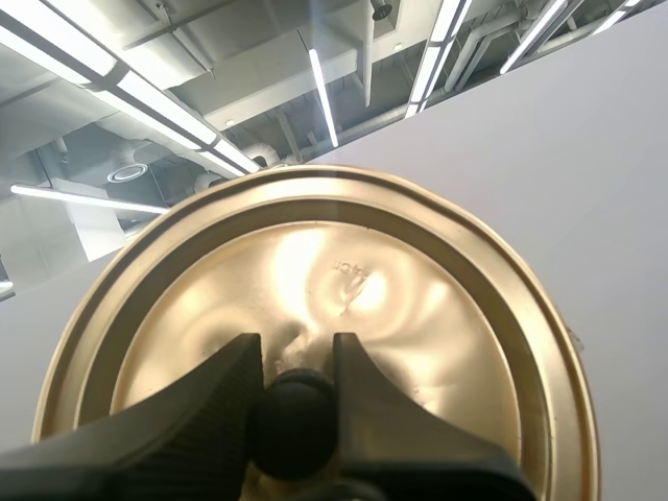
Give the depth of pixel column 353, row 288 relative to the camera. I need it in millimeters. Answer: About 139 millimeters from the camera.
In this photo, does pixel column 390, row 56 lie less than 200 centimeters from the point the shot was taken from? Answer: No.
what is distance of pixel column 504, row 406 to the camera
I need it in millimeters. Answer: 131 millimeters from the camera.
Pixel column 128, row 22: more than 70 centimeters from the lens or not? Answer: Yes.
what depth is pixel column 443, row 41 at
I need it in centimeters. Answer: Roughly 192.6 centimeters.
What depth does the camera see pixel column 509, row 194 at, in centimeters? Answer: Close to 31.0 centimeters.
